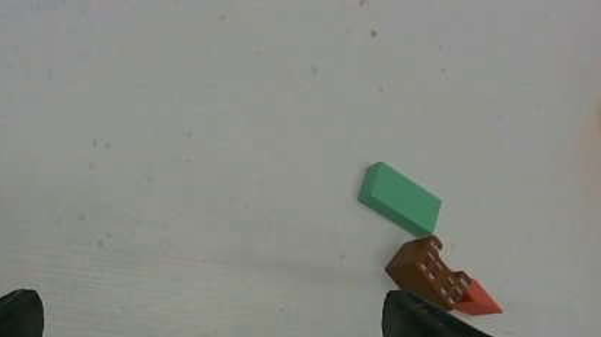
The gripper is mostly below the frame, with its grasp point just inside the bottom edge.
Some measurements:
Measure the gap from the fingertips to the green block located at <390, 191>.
About 28.3 cm.
